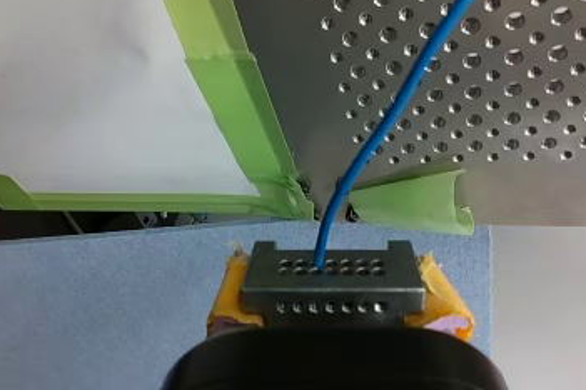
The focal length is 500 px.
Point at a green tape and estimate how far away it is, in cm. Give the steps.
Pixel: (413, 202)
Edge pixels: (360, 218), (454, 203)
Apparent span = √((454 − 360)² + (218 − 203)²) = 95 px
True span ≈ 7.1 cm
Distance from the camera = focal length × true span / apparent span = 500 × 7.1 / 95 = 37.4 cm
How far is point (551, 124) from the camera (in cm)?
28.3
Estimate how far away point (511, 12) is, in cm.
23.8
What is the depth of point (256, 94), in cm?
31.2
